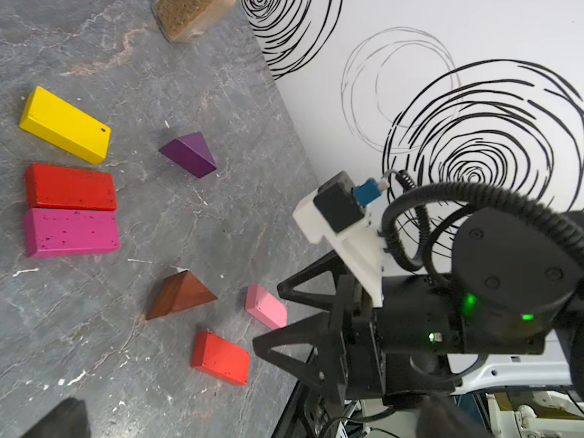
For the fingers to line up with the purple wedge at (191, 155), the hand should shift 61 mm to the left.
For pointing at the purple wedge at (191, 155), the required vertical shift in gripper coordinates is down.
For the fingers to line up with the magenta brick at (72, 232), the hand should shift 124 mm to the left.
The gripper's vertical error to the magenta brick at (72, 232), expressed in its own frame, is 36 mm down.
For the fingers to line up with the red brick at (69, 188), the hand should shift 131 mm to the left.
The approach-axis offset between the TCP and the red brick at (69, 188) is 174 mm.
